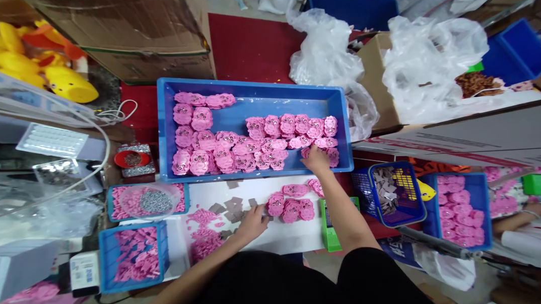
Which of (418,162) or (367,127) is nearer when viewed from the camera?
(367,127)

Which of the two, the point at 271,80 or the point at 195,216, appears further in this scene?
the point at 271,80

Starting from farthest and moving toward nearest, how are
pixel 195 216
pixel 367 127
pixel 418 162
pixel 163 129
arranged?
pixel 418 162, pixel 367 127, pixel 195 216, pixel 163 129

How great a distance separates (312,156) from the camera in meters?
0.524

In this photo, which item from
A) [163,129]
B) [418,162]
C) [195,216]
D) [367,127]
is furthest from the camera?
[418,162]

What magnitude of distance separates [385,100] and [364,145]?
0.214 meters

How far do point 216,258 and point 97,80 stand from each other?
0.762 meters

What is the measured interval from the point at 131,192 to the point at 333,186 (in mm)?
576

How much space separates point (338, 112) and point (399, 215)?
54.2 cm

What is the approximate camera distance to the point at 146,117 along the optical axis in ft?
1.839

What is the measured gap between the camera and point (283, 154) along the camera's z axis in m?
0.580

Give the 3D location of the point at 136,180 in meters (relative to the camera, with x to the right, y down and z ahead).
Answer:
(-0.439, 0.125, 0.535)

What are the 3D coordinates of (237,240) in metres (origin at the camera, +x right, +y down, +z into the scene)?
(-0.085, 0.306, 0.410)

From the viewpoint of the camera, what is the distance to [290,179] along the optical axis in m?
0.614

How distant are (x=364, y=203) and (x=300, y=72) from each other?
0.698m

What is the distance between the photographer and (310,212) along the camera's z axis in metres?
0.564

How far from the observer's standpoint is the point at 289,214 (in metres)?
0.555

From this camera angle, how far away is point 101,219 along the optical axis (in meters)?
0.490

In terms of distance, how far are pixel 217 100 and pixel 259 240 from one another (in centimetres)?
67.0

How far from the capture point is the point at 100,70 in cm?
53.0

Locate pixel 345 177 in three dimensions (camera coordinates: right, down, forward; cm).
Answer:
(30.9, 13.8, 65.2)

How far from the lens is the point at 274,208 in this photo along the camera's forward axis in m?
0.549

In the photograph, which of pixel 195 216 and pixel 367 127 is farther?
pixel 367 127
